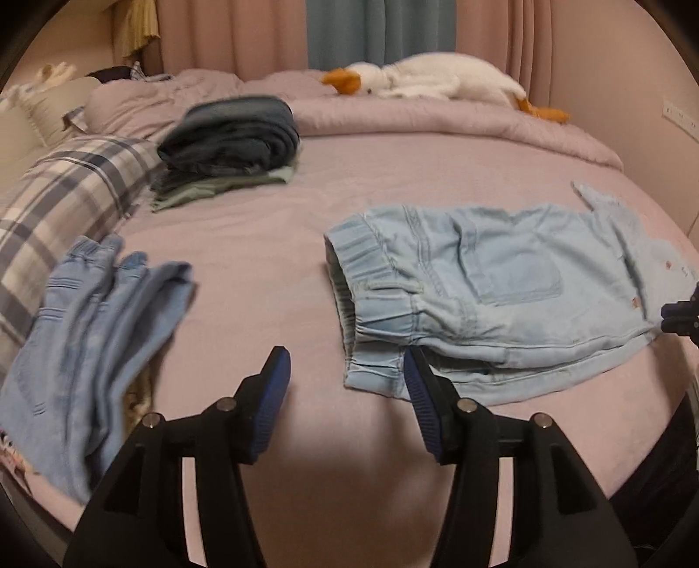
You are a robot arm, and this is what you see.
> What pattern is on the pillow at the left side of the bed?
Plaid
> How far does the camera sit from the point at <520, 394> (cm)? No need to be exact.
Measured from the camera, the point at <520, 394> is 13 cm away.
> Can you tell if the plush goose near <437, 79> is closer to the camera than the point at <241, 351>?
No
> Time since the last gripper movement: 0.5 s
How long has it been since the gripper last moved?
The gripper last moved 0.5 s ago.
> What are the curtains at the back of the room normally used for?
Blocking light and giving privacy
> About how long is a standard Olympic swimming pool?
50 metres
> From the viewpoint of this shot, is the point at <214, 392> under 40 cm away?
Yes
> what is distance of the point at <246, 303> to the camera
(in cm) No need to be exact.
Seen from the camera, the point at <246, 303> lies at a depth of 20 cm.
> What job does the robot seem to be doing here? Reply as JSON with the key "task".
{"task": "folding clothes on a bed"}
